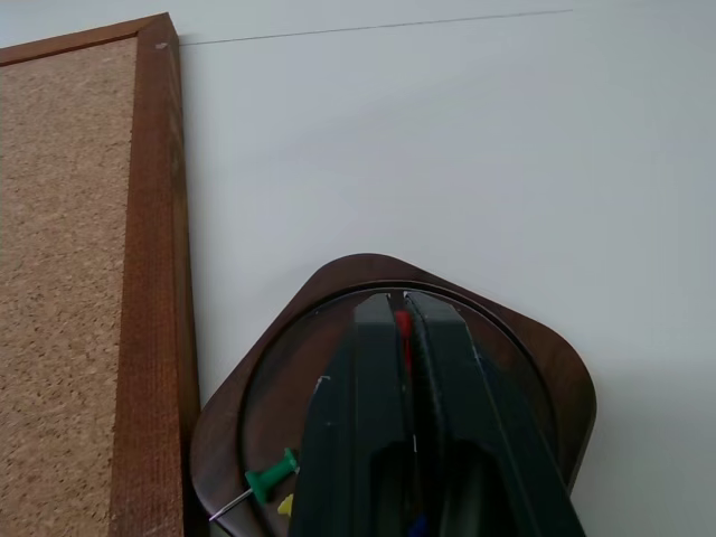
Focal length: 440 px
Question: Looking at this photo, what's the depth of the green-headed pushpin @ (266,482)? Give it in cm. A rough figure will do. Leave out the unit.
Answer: 11

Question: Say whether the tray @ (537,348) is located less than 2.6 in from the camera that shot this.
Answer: No

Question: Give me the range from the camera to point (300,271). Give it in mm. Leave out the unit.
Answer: 159

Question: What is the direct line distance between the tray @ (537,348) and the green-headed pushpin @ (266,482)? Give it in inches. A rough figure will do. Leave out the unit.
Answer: 3

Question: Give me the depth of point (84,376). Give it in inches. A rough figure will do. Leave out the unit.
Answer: 5

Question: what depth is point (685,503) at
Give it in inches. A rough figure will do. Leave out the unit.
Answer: 4

